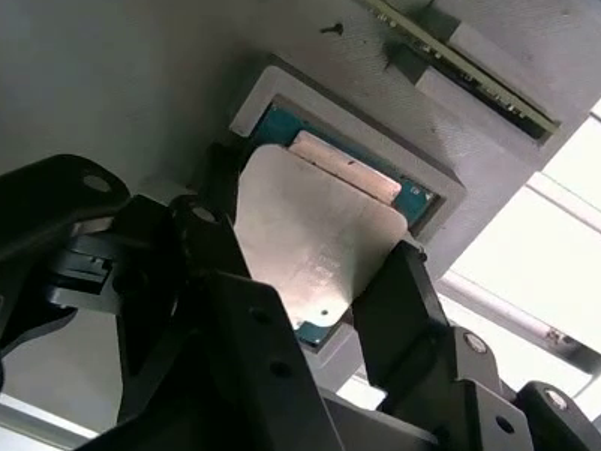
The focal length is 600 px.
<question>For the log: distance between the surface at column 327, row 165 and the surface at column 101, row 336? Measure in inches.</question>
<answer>Approximately 3.4 in.</answer>
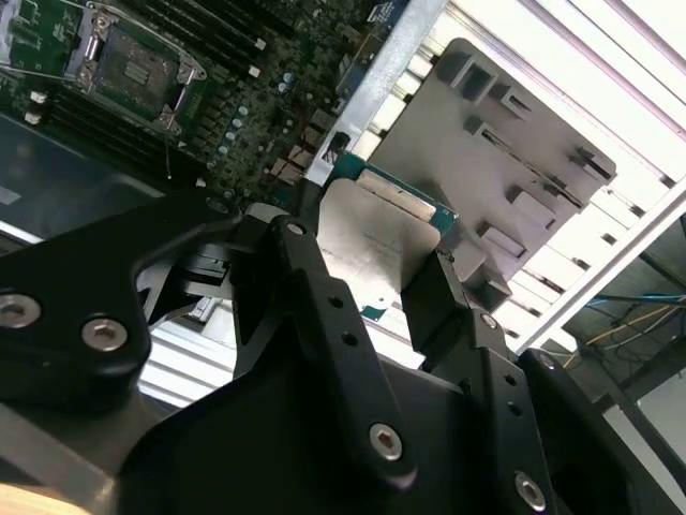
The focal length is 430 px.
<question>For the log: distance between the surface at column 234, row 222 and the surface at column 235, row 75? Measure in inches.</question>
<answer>Approximately 12.0 in.</answer>
